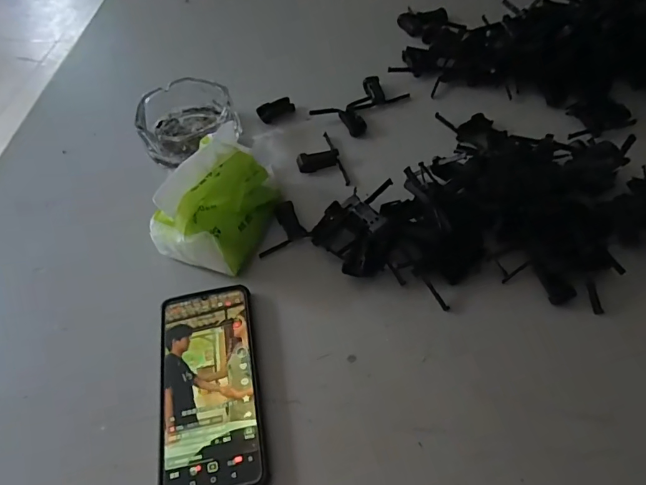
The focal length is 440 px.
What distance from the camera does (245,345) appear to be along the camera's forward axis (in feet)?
1.243

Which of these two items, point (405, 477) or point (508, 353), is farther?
point (508, 353)

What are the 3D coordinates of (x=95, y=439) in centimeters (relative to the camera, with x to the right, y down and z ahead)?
(-17.9, 15.5, 34.7)

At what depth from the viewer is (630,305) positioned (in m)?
0.395

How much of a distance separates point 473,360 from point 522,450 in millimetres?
74

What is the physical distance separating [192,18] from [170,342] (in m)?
0.483

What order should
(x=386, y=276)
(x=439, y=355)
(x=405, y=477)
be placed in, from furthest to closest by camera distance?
(x=386, y=276)
(x=439, y=355)
(x=405, y=477)

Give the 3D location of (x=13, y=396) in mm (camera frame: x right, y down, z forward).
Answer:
(-260, 129, 372)

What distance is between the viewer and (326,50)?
0.621 meters

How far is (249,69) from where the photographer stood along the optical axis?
2.005 feet

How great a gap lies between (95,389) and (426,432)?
274 millimetres

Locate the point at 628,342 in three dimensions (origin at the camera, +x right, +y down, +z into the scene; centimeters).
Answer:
(26.0, 8.5, 37.6)

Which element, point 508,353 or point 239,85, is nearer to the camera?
point 508,353

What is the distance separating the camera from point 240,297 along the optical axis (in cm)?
40.5

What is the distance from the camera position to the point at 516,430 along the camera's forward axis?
1.131 ft

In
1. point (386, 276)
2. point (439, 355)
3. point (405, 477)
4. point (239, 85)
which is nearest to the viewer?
point (405, 477)

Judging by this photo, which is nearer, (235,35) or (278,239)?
(278,239)

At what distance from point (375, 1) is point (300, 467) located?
2.246 ft

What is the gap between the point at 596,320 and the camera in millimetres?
391

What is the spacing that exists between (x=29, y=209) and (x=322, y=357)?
36.9cm

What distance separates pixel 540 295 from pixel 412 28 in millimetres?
457

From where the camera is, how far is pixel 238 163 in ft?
1.400

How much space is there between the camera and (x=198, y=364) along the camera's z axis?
14.63 inches
